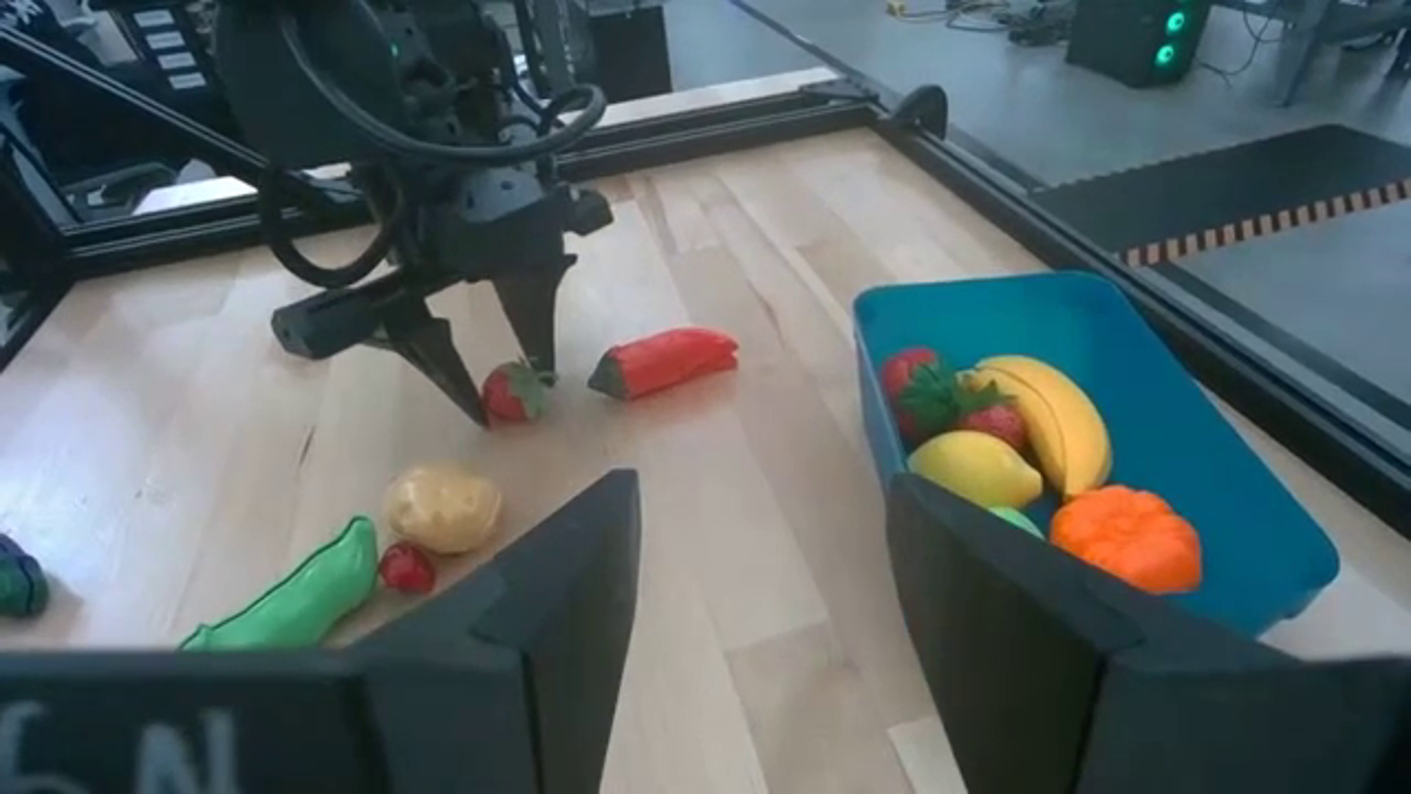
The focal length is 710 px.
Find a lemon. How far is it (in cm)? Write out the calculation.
Position in the image: (966, 462)
Edge pixels: (927, 441), (1035, 495)
Size in the image = sqrt((1035 - 927)**2 + (495 - 441)**2) = 121 px
Real size ~ 4.9 cm
Distance = focal length * real size / size in the image = 710 * 4.9 / 121 = 28.8 cm
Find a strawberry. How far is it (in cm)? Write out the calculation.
Position in the image: (512, 389)
Edge pixels: (481, 391), (543, 391)
Size in the image = 543 - 481 = 62 px
Real size ~ 3.5 cm
Distance = focal length * real size / size in the image = 710 * 3.5 / 62 = 40.1 cm
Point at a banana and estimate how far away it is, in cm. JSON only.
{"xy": [1061, 415], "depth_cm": 32.8}
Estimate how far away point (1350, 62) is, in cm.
282.7
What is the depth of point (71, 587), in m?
0.344
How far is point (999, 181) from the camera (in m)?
0.536
